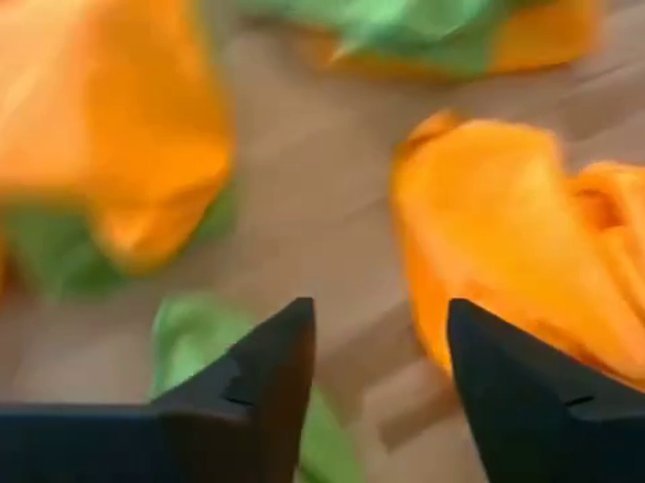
From where the picture was taken, point x=554, y=75 is about 35.6 centimetres away.
From where the picture was taken, point x=297, y=130 is about 31.6 centimetres away.
From where the picture was taken, point x=183, y=176 is about 26.3 centimetres away.
From where the picture was taken, point x=169, y=273 is about 28.9 centimetres away.
From where the picture was taken, point x=367, y=209 is about 31.4 centimetres away.
From where the picture was taken, point x=221, y=71 is about 30.6 centimetres away.
From the lens, point x=526, y=392 is about 6.7 centimetres away.
Straight-line distance, point x=183, y=176 to point x=526, y=392: 23.6 centimetres.
